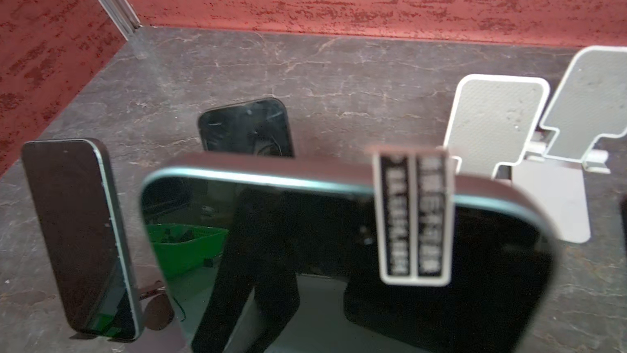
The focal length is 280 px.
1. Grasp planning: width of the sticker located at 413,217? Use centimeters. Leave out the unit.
1.0
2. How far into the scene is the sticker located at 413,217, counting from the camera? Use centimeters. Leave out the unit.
3.9
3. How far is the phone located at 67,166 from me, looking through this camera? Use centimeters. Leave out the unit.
19.2
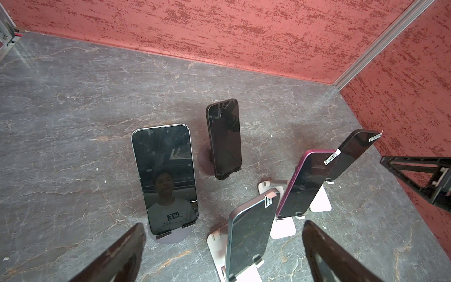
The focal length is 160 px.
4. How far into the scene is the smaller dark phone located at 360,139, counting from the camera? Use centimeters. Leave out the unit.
31.5
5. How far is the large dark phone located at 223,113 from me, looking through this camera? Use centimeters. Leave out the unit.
29.0
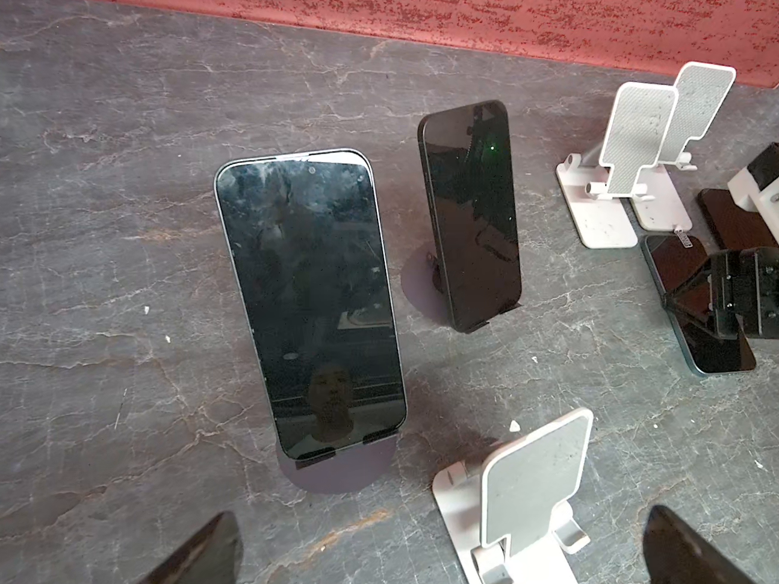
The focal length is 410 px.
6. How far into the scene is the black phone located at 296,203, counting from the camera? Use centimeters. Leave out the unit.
19.1
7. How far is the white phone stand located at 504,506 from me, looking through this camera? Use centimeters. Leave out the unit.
20.0
